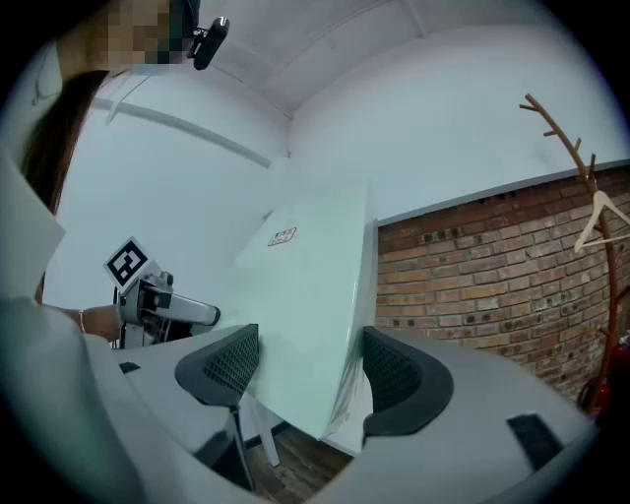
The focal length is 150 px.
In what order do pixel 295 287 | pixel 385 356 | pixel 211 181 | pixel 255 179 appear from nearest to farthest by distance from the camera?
pixel 385 356, pixel 295 287, pixel 211 181, pixel 255 179

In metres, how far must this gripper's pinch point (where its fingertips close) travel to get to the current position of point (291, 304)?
0.02

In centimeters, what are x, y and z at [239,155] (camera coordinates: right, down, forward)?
(-54.4, -71.1, 93.0)

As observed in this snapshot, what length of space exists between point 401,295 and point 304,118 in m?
1.77

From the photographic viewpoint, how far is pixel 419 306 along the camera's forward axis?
1.972 feet

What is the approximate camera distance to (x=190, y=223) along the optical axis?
663 millimetres

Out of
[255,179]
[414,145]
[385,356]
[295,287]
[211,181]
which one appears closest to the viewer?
[385,356]

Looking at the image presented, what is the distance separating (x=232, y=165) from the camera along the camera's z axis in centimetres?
88.6

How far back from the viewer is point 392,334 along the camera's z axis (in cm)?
7.0

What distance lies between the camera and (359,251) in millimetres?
108

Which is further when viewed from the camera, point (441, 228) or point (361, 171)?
point (361, 171)

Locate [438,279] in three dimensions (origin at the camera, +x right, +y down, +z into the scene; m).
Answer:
(0.585, 0.133, 0.566)

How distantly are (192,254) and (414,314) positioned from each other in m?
1.16

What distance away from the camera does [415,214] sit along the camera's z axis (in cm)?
60.0

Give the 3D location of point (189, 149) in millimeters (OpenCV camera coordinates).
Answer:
(-778, -641, 665)

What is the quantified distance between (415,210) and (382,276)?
378 mm

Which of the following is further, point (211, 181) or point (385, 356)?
point (211, 181)

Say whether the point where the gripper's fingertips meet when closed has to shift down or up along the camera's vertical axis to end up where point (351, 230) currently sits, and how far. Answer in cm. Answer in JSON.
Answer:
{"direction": "up", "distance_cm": 7.0}

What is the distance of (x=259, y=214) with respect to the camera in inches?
38.93

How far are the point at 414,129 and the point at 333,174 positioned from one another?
542mm

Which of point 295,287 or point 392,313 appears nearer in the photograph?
point 295,287

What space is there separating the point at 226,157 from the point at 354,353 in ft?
4.03

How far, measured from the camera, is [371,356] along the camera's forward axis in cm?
7.3

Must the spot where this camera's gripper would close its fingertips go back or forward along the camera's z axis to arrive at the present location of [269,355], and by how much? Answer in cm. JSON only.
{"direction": "back", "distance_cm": 2.1}

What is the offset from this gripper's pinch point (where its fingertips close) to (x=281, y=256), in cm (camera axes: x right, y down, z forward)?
(-2.3, -4.7, 3.4)

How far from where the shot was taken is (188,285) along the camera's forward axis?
61.5cm

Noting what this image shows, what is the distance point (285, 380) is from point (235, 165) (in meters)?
1.20
